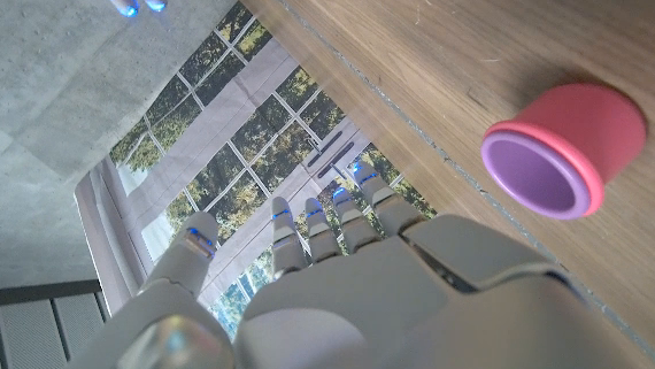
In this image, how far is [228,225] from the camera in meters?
0.72

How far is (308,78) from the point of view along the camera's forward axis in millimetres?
769

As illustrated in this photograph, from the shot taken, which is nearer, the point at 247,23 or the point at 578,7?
the point at 578,7

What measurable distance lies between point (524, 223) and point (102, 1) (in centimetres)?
107.8

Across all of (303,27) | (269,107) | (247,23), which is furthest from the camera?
(247,23)

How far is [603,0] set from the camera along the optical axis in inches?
4.78

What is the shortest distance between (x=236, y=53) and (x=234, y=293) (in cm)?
70.9

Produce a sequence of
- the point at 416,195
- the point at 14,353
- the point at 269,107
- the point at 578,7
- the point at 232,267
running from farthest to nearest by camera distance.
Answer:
1. the point at 14,353
2. the point at 269,107
3. the point at 232,267
4. the point at 416,195
5. the point at 578,7

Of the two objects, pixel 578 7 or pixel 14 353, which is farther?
pixel 14 353

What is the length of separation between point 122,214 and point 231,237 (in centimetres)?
44.4

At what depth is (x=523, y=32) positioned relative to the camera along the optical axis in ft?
0.53

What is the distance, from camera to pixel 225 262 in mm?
689

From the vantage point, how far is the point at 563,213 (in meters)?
0.16

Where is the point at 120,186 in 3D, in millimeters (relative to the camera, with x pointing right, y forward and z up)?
(-728, 879, -8)

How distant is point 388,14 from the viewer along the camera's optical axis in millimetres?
257

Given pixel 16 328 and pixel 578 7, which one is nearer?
pixel 578 7

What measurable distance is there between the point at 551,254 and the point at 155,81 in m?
1.15

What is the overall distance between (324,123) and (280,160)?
6.07 inches

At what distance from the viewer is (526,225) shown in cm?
30.4

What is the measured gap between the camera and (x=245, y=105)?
0.81 meters

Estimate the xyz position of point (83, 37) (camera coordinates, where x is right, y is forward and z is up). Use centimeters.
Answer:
(-70.4, 73.4, 38.8)

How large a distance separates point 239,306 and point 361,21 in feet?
2.07

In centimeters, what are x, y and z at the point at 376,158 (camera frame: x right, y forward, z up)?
(12.2, 65.6, 6.0)
